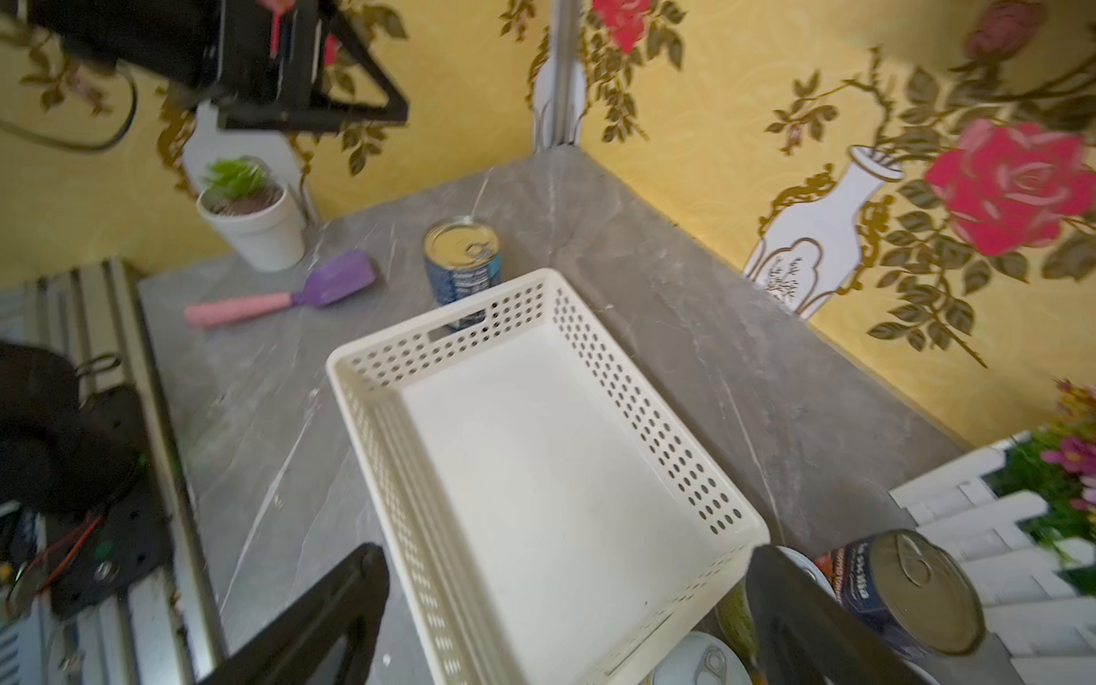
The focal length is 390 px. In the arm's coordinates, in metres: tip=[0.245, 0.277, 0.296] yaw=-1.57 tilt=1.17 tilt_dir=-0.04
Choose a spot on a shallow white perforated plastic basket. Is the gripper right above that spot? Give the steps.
Shallow white perforated plastic basket: pixel (572, 531)
Spot straight below the gripper: (527, 656)
Error right in the picture ≈ 0.038 m
Error up in the picture ≈ 0.090 m
Picture right, in the arm's axes = (cos(yaw), sin(yaw)) = (cos(-1.57), sin(-1.57)) = (0.001, -1.000)
Picture up, in the arm's axes = (-sin(yaw), cos(yaw)) = (1.000, 0.001)
Move = error right × picture right + error up × picture up = 0.038 × (0.001, -1.000) + 0.090 × (1.000, 0.001) = (0.090, -0.038) m
Target = tip + move = (0.245, 0.277) + (0.090, -0.038) = (0.335, 0.239) m
Length of the move = √(0.090² + (-0.038)²) = 0.098 m
Lined up (within 0.02 m)? 0.098 ≥ 0.02, so no
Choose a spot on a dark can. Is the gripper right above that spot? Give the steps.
Dark can: pixel (899, 583)
Spot straight below the gripper: (527, 656)
Error right in the picture ≈ 0.263 m
Error up in the picture ≈ 0.037 m
Picture right, in the arm's axes = (cos(yaw), sin(yaw)) = (cos(-1.57), sin(-1.57)) = (0.001, -1.000)
Picture up, in the arm's axes = (-sin(yaw), cos(yaw)) = (1.000, 0.001)
Move = error right × picture right + error up × picture up = 0.263 × (0.001, -1.000) + 0.037 × (1.000, 0.001) = (0.037, -0.263) m
Target = tip + move = (0.245, 0.277) + (0.037, -0.263) = (0.282, 0.014) m
Length of the move = √(0.037² + (-0.263)²) = 0.266 m
Lined up (within 0.02 m)? 0.266 ≥ 0.02, so no
